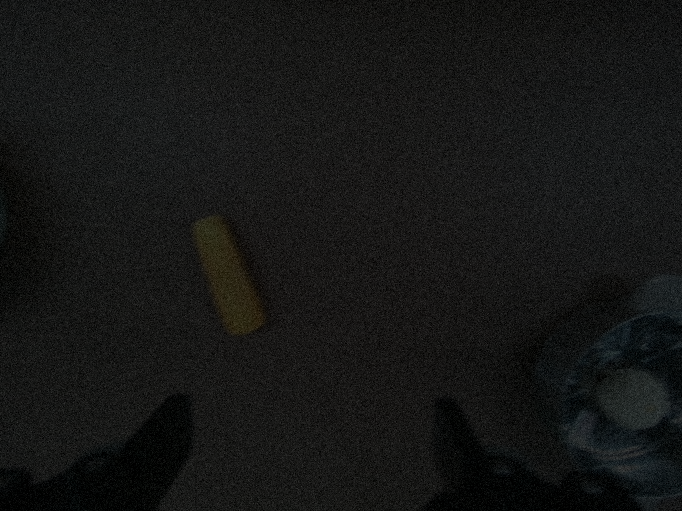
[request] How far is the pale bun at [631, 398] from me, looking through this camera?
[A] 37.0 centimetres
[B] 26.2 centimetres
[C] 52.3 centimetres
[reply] C
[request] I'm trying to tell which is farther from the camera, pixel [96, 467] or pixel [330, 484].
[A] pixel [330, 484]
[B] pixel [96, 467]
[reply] A
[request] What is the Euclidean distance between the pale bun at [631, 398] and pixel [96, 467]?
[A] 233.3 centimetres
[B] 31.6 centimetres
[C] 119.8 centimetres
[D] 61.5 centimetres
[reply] D
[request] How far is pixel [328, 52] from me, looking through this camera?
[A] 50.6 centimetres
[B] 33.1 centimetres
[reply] A
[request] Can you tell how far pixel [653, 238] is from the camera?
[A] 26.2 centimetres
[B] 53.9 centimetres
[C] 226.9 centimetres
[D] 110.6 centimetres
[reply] B
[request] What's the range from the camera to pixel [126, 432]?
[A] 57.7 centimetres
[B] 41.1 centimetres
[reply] A
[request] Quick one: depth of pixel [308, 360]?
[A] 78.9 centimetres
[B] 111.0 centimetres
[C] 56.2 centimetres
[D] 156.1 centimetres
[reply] C
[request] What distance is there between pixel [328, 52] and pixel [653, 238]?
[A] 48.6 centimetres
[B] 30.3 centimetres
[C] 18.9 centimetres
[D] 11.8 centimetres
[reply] A
